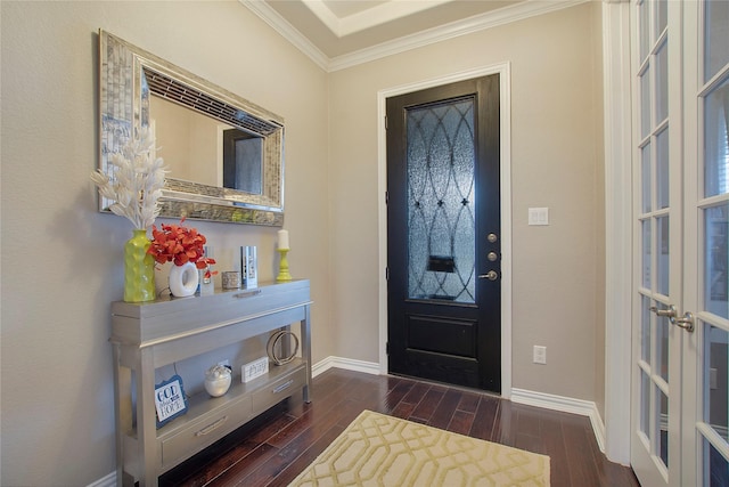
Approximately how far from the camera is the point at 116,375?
147 centimetres

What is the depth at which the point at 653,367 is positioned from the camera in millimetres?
1378

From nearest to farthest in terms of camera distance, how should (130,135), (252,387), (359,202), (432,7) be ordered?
(130,135), (252,387), (432,7), (359,202)

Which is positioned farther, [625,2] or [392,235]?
[392,235]

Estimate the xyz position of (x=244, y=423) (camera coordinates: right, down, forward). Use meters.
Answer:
(-0.69, 1.04, 1.91)

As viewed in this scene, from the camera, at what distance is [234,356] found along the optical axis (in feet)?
6.85

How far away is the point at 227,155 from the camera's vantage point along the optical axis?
2045mm

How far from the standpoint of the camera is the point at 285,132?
252cm

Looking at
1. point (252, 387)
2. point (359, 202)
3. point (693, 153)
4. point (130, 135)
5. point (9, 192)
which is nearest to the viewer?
point (693, 153)

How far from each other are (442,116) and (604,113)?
1.11m

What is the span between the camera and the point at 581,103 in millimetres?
2172

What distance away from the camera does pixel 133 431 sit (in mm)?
1466

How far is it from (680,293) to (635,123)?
893mm

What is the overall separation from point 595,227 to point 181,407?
2.57 meters

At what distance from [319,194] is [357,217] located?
385 millimetres

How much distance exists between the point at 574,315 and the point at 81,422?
2.71 meters

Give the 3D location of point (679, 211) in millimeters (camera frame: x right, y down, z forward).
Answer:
(1032, -105, 1088)

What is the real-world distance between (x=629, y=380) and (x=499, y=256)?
101 cm

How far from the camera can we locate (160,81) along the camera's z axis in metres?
1.66

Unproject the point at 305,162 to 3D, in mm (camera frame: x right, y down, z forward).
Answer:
(-485, -668, 2742)

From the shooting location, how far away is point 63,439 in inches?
52.7

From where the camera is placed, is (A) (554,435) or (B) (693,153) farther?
(A) (554,435)

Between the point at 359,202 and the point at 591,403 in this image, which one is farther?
the point at 359,202
